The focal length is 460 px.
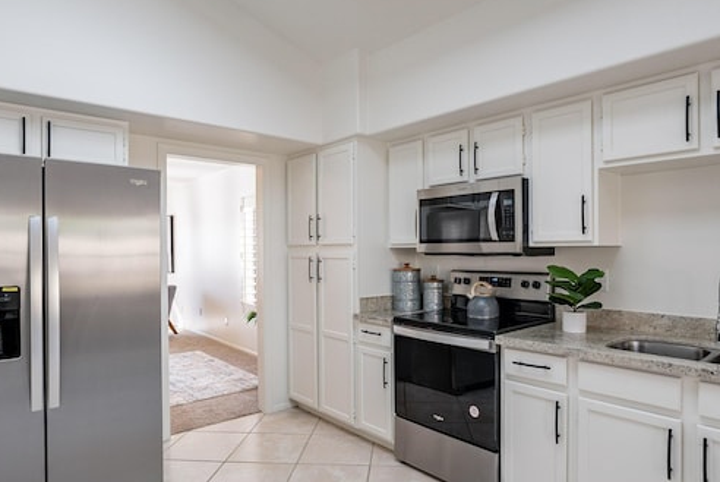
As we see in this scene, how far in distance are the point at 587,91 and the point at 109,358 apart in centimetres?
279

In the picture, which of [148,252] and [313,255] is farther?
[313,255]

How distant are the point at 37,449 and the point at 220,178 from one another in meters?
5.08

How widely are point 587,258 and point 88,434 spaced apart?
9.34ft

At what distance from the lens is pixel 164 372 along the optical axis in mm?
3412

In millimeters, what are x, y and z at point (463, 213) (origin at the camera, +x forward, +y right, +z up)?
(2869, 643, 168)

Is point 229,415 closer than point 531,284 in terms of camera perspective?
No

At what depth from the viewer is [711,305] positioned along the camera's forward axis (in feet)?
7.24

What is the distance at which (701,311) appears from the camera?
2.24m

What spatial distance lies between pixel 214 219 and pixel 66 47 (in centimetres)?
466

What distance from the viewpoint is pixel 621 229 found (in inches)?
99.8

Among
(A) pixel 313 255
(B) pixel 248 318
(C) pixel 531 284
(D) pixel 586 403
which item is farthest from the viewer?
(B) pixel 248 318

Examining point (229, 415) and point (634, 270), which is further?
point (229, 415)

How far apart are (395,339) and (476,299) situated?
1.90 feet

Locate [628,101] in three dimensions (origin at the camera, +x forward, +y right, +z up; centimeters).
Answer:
(222, 129, 66)

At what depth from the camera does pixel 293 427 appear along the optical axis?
3.58m

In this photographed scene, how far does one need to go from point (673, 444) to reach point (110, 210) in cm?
278

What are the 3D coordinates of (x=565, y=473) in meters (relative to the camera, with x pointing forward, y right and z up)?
(2.10, 0.98, -1.10)

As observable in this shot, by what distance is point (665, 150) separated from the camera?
81.6 inches

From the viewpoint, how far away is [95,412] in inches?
92.6

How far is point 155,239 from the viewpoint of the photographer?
256cm

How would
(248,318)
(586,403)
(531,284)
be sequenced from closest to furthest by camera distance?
(586,403) < (531,284) < (248,318)

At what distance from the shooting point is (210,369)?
5311 mm
